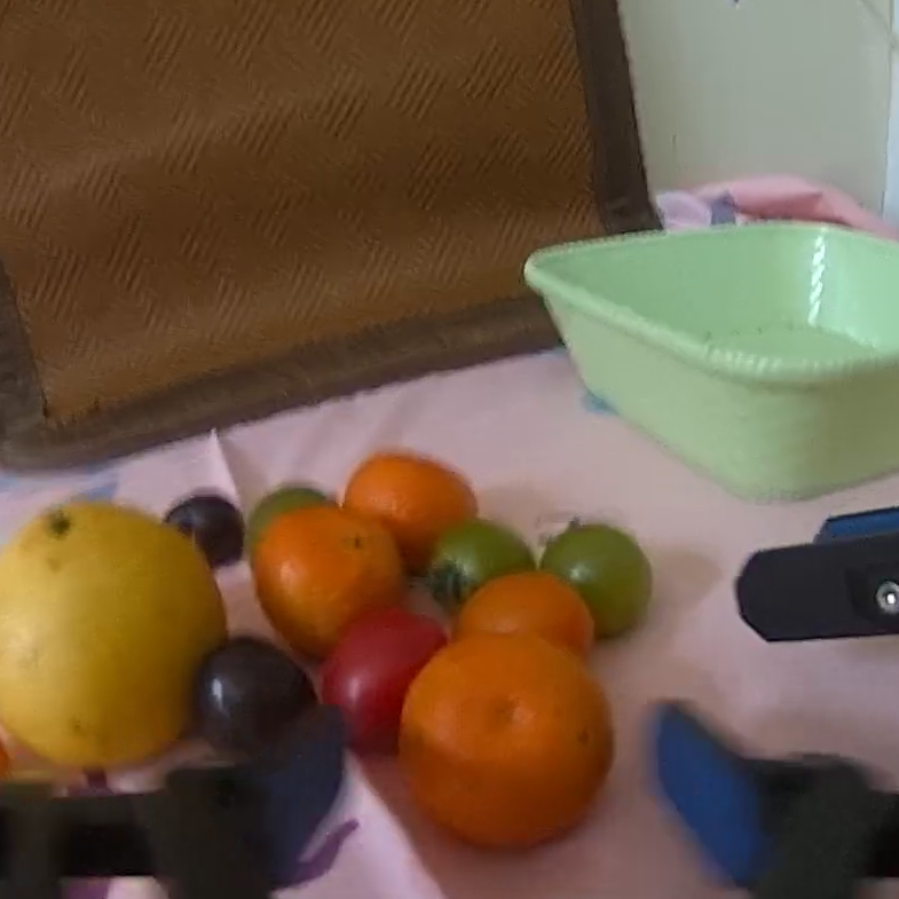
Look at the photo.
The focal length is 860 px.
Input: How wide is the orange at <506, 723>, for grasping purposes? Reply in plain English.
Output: Best guess: 4.0 cm.
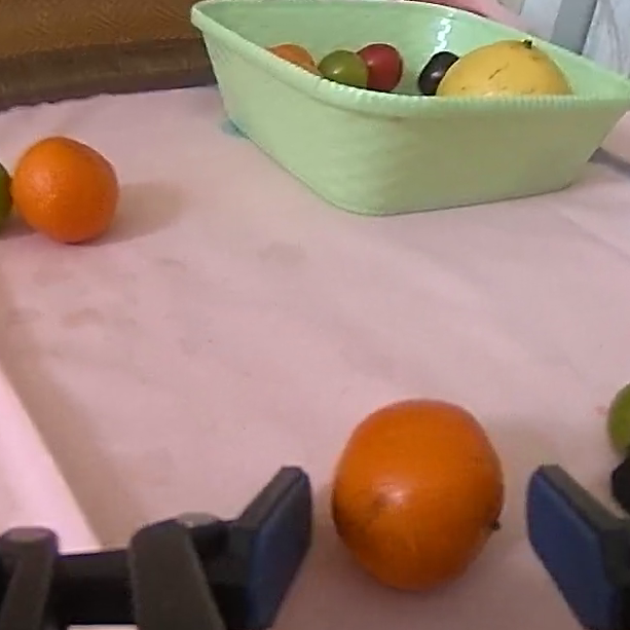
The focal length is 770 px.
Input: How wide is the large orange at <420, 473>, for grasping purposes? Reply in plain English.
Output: Best guess: 3.6 cm.
